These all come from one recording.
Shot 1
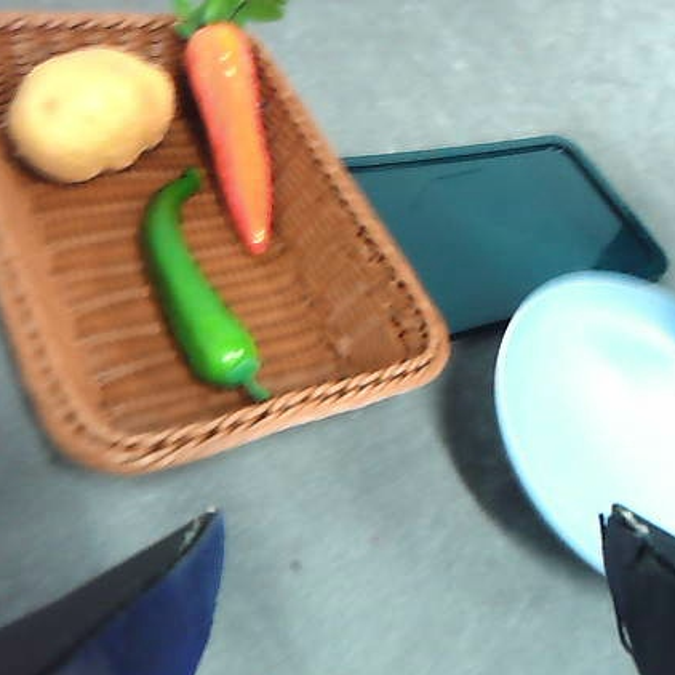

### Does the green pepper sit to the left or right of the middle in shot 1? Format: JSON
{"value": "left"}

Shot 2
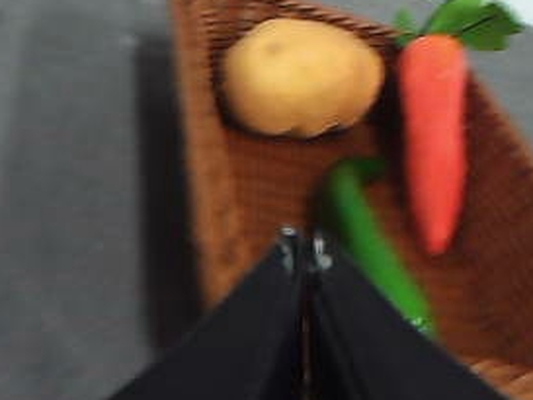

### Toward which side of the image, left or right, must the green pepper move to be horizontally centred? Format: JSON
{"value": "left"}

